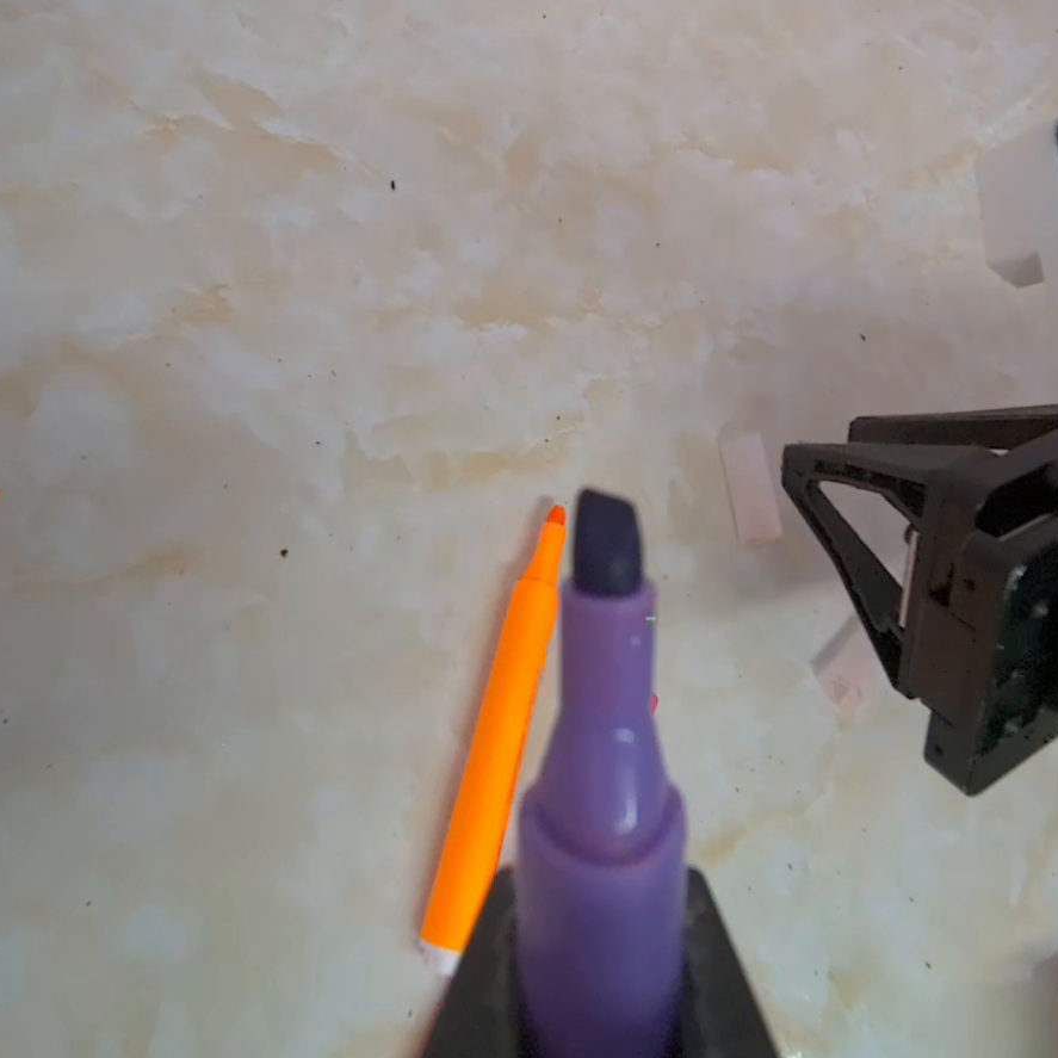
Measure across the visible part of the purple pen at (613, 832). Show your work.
True size ≈ 1.4 cm
Endpoints: (519, 831), (685, 834)
Size in pixels = sqrt((685 - 519)^2 + (834 - 831)^2) = 166 px
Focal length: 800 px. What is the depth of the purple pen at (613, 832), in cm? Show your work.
Depth = focal length * true size / size in pixels = 800 * 1.4 / 166 = 6.7 cm
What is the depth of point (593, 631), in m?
0.06
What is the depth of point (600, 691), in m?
0.06
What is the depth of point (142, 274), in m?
0.24
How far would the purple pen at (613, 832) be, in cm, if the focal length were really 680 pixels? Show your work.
Depth = focal length * true size / size in pixels = 680 * 1.4 / 166 = 5.7 cm
